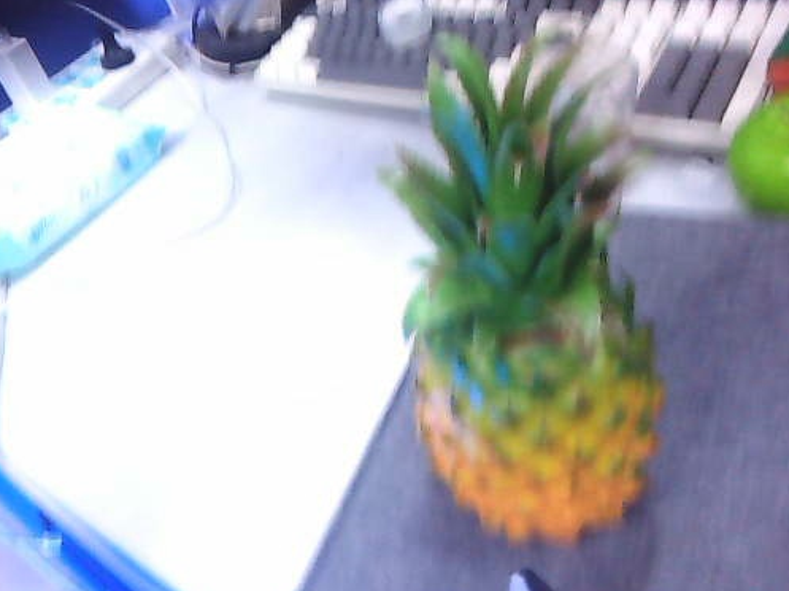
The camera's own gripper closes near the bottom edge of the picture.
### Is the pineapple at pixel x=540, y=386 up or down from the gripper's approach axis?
down

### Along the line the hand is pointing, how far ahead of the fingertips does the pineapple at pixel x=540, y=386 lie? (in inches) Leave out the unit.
5.9

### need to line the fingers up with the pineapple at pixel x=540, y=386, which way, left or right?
right

